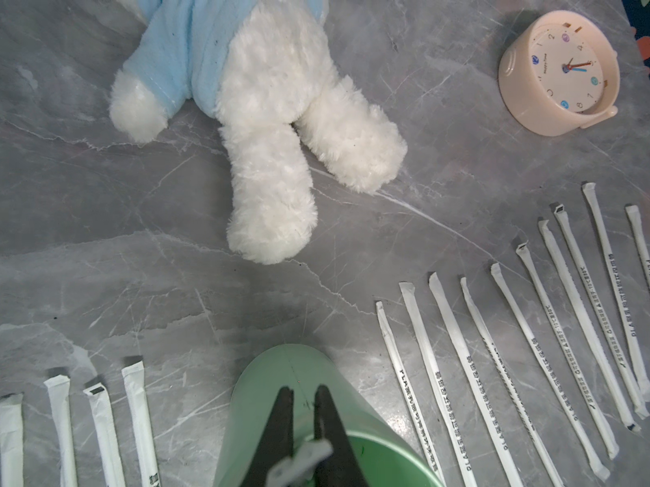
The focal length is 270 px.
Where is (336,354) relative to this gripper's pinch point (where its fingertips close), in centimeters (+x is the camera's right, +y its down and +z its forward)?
(1.6, 4.6, 15.9)

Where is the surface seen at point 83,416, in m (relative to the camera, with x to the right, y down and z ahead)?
(-0.191, 0.128, 0.201)

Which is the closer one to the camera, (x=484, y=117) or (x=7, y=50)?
(x=7, y=50)

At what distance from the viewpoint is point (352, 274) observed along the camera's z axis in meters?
0.269

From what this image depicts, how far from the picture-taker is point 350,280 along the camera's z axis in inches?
10.52

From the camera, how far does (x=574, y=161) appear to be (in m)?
0.357

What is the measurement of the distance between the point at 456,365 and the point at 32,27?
498 mm

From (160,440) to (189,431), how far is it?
0.89 inches

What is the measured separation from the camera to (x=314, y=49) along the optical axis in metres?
0.191

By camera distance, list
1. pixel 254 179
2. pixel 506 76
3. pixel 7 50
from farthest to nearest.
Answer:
pixel 506 76 → pixel 7 50 → pixel 254 179

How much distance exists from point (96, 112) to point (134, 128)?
7.6 cm

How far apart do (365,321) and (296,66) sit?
207mm

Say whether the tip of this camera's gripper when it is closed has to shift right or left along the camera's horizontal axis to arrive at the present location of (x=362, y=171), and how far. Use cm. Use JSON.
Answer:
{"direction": "right", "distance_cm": 3.8}

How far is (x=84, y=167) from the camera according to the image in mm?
225

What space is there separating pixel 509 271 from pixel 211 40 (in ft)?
1.122

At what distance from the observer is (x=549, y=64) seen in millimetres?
326

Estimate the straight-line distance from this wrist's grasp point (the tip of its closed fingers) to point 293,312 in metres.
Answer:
0.157

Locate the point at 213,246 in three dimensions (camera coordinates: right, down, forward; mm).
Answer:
(-102, 2, 241)

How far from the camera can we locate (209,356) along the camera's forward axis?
0.228m

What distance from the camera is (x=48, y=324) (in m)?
0.203

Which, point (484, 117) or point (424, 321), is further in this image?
point (484, 117)

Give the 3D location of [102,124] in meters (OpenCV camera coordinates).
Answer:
(-0.201, -0.101, 0.233)

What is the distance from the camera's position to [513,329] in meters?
0.302

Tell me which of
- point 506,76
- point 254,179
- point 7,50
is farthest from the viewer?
point 506,76

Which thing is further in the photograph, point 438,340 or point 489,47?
point 489,47

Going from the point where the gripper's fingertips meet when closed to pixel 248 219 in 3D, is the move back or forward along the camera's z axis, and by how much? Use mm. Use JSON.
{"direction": "forward", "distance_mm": 110}

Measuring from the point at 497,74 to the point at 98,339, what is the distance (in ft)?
1.628
